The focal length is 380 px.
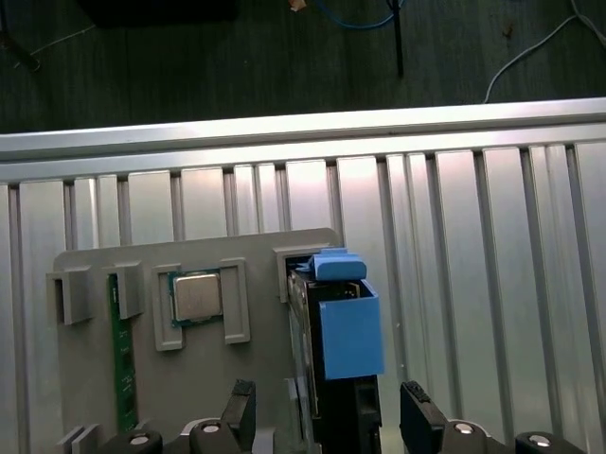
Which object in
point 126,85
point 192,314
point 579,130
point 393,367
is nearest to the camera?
point 192,314

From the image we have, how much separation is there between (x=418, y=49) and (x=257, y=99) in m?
0.536

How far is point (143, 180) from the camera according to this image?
0.916 feet

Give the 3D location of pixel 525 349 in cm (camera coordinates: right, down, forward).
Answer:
(17.4, 9.3, 29.0)

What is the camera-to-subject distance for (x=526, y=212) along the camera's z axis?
0.300 m

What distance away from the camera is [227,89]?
110.4cm

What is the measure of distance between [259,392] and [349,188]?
16.5 cm

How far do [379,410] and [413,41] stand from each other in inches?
50.36

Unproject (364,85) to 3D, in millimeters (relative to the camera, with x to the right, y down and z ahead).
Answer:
(186, -446, 1142)

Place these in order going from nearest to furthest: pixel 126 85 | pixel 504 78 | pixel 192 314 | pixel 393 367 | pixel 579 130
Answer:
pixel 192 314 < pixel 393 367 < pixel 579 130 < pixel 126 85 < pixel 504 78

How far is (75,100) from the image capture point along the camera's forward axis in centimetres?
107.1

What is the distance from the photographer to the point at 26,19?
1080 mm

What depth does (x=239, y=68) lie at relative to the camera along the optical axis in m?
1.114

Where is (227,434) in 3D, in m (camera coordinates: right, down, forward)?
(-0.019, 0.052, 0.094)

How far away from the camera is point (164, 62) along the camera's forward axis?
1097mm

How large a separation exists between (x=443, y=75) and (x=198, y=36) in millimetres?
764

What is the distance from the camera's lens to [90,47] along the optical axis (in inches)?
42.76

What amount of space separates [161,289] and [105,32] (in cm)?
114.9

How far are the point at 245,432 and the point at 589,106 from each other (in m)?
0.361

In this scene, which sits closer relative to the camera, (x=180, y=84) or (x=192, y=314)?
(x=192, y=314)

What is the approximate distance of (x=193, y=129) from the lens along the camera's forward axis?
0.283 metres

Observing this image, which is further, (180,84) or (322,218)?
(180,84)

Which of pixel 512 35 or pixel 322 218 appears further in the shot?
pixel 512 35
